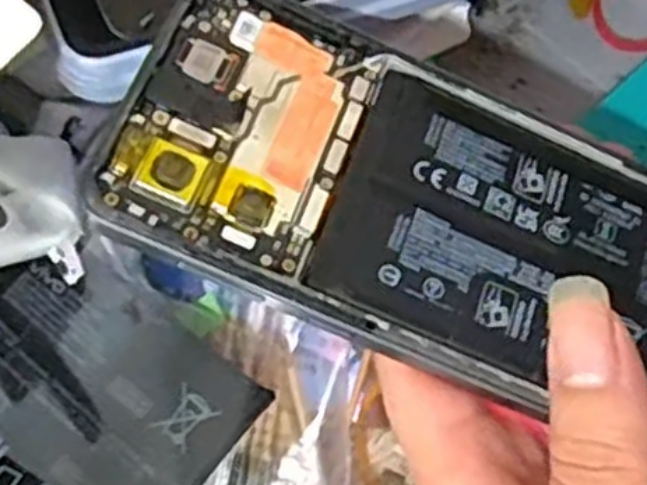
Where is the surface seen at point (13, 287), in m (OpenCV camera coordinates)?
(-0.082, 0.012, 0.246)

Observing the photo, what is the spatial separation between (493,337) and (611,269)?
0.122 ft

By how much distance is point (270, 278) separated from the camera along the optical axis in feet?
0.651

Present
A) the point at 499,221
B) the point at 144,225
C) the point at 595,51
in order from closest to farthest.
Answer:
the point at 144,225 → the point at 499,221 → the point at 595,51

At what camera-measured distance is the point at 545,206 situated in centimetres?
22.3

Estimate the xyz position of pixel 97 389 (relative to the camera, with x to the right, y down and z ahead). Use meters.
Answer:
(-0.056, 0.037, 0.228)

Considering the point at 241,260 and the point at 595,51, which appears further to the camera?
the point at 595,51

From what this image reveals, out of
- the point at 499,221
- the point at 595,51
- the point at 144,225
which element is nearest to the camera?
the point at 144,225

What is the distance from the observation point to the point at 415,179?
217 mm

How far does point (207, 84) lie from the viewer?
8.53 inches

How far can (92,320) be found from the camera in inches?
9.32

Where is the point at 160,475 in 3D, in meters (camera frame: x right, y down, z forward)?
(-0.038, 0.055, 0.214)

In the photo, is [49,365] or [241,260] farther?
[49,365]

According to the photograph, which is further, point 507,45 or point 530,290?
point 507,45

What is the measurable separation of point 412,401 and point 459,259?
3.4 centimetres

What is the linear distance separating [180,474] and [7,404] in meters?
0.051

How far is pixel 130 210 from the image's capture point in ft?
0.654

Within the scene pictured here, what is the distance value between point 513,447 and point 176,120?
10.6cm

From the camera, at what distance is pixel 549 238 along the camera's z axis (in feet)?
0.720

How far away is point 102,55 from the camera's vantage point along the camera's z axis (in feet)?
0.751

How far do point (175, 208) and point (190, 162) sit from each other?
0.012m

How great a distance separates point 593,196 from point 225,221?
9.2 centimetres

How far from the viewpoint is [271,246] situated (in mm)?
204
